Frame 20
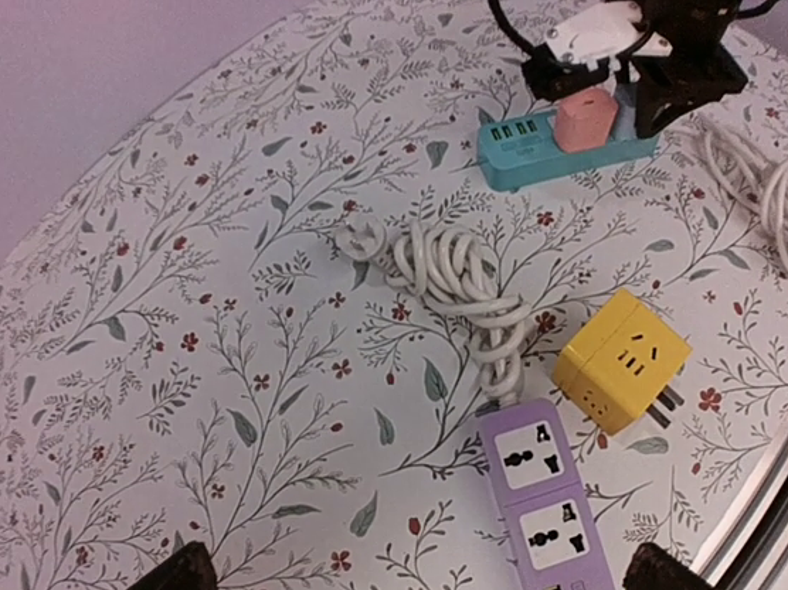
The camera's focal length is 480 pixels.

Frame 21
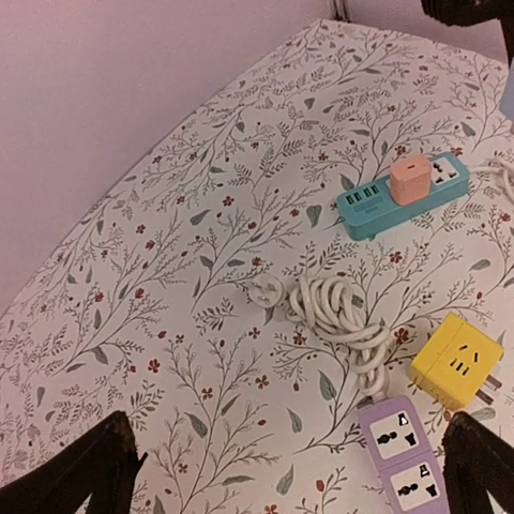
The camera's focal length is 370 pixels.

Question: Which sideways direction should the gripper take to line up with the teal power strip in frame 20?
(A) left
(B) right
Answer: B

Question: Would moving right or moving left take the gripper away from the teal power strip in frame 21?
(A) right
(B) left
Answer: B

